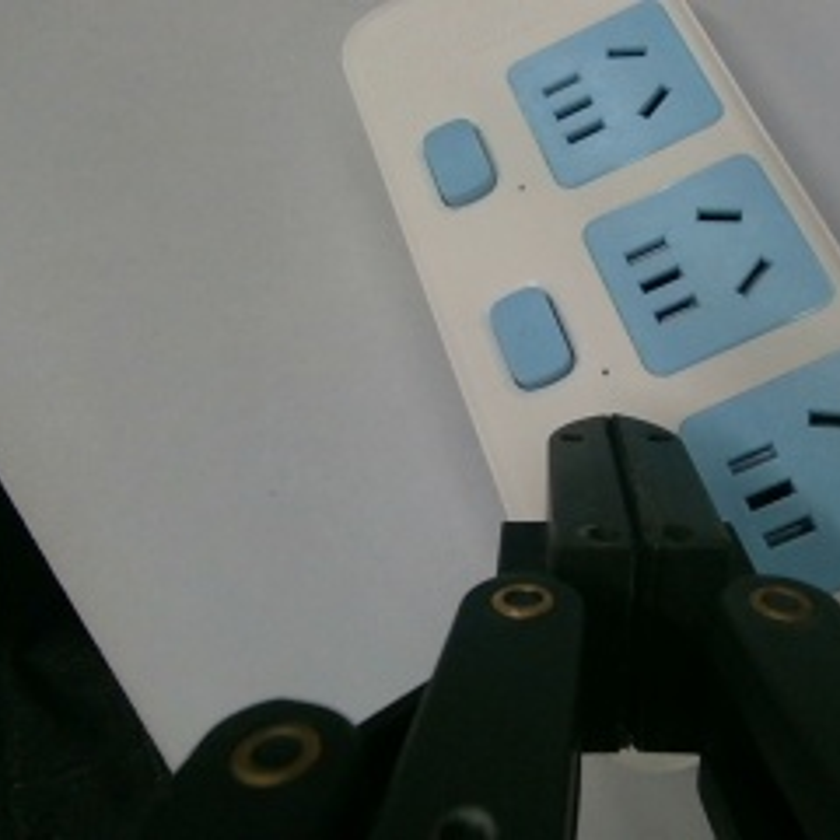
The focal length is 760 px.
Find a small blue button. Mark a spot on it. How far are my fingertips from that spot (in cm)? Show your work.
Where the fingertips would meet: pixel (591, 464), depth ≈ 11.2 cm
Small blue button: pixel (523, 316), depth ≈ 13.7 cm
Ahead = object depth - fingertip depth = 13.7 - 11.2 = 2.5 cm
Right of the fingertips ≈ -1.0 cm
Down from the fingertips ≈ -2.5 cm
Total distance = sqrt(ahead^2 + right^2 + down^2) = sqrt(2.5^2 + (-1.0)^2 + (-2.5)^2) = 3.7 cm
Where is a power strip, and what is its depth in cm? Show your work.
Location: (642, 288)
Edges: (484, 449), (830, 236)
Apparent size = sqrt((830 - 484)^2 + (449 - 236)^2) = 406 px
True size ≈ 7.0 cm
Depth = focal length * true size / apparent size = 760 * 7.0 / 406 = 13.1 cm
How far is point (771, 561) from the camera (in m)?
0.116
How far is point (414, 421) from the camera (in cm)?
16.9
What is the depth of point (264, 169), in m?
0.200
